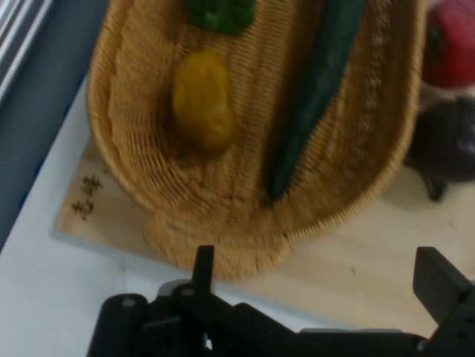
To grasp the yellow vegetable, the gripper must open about 5 cm.
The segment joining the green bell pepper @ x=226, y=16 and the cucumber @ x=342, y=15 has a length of 11 cm.
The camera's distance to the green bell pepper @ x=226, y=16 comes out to 43 cm.
